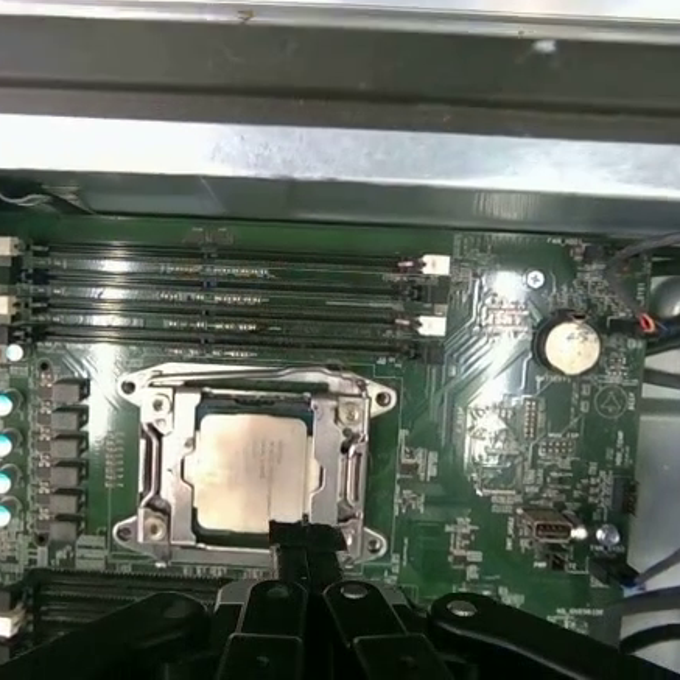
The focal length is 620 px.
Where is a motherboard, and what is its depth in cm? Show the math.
Position in the image: (98, 399)
Edge pixels: (208, 221), (208, 599)
Size in pixels = 599 - 221 = 378 px
Actual size ≈ 14.2 cm
Depth = focal length × actual size / size in pixels = 620 × 14.2 / 378 = 23.3 cm
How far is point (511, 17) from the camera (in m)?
0.245
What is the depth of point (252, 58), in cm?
7.6
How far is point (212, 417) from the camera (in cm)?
22.4
